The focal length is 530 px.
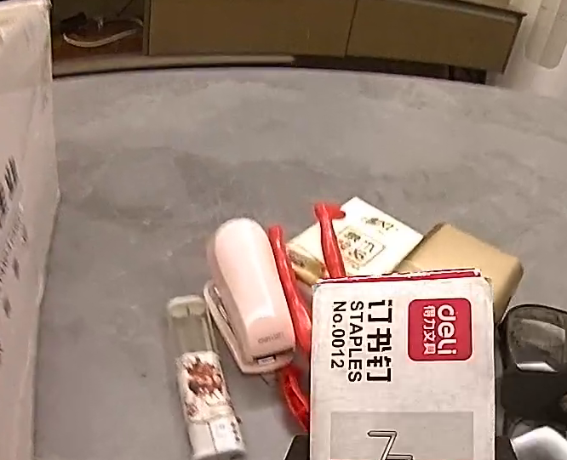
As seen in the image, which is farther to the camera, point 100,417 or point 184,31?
point 184,31

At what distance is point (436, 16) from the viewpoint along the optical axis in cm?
148.5

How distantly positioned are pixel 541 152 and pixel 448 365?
44.3cm

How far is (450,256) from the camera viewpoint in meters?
0.229

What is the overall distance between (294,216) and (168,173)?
0.098m

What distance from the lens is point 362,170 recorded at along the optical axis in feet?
1.259

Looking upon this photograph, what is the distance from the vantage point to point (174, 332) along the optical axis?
0.754ft

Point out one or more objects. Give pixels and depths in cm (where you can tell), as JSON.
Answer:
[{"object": "staple box", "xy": [403, 443], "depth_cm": 9.2}, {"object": "rounded pale pink stapler", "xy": [250, 300], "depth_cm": 21.4}, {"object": "clear cap", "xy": [187, 328]}, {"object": "table", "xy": [443, 164], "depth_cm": 41.0}]

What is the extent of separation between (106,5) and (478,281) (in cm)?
174.4

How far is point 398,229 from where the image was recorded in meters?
0.281

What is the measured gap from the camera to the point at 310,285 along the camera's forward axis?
0.238 m

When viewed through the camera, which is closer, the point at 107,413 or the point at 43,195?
the point at 107,413

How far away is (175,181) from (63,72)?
3.973 feet

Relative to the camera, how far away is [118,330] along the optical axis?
241 millimetres

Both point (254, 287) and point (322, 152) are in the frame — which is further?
point (322, 152)

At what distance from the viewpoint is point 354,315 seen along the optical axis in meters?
0.105

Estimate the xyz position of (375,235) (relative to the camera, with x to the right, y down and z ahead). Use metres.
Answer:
(0.048, 0.003, 0.274)

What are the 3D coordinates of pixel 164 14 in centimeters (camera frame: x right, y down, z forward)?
(-34.1, -58.2, 131.3)
